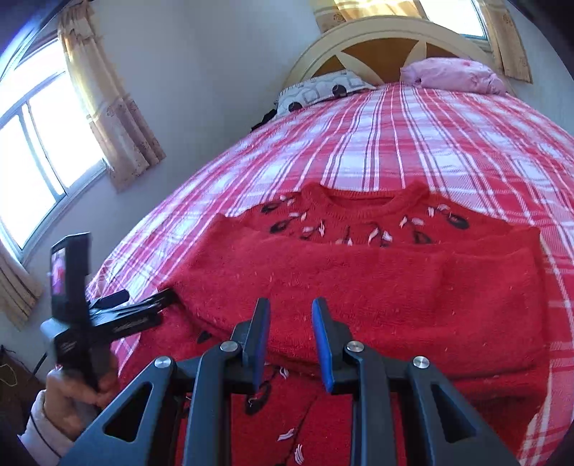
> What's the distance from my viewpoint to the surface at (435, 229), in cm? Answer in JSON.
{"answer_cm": 18.1}
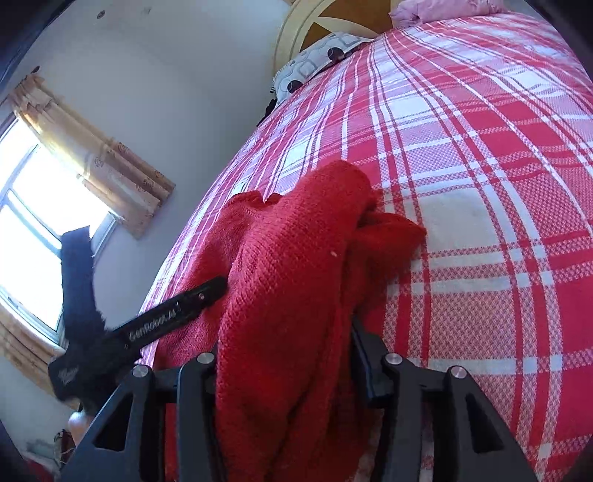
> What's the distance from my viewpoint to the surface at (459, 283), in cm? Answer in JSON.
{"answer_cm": 8.8}
